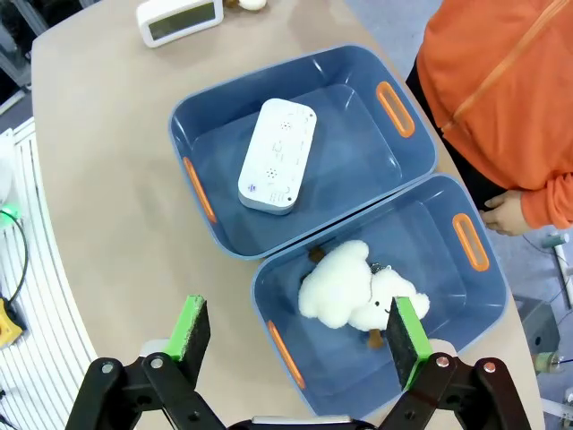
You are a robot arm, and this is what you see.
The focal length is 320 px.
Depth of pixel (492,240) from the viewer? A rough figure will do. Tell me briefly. Judging by eye, pixel (492,240) is 142 centimetres from the camera.
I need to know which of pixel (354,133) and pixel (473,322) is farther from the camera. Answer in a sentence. Between pixel (354,133) and pixel (473,322), the one lying at greater depth is pixel (354,133).
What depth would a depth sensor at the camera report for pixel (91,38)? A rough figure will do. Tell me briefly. The camera is separated from pixel (91,38) by 39 centimetres.
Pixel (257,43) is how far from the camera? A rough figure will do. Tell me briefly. The camera depth at pixel (257,43) is 42 centimetres.
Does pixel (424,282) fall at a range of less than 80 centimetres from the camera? yes
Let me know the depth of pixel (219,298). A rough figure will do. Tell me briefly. The camera is separated from pixel (219,298) by 38 centimetres.
